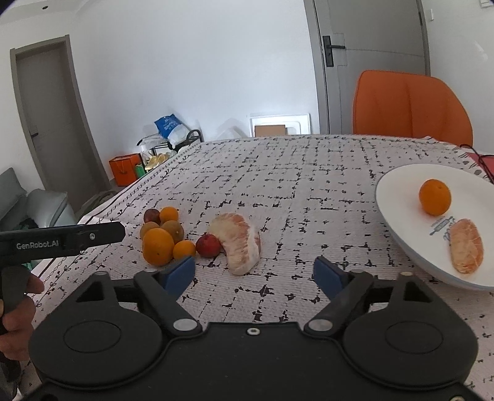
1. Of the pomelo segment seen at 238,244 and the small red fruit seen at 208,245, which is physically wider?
pomelo segment
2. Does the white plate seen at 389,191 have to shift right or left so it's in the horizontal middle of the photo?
left
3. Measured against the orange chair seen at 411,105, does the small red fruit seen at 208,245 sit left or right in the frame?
left
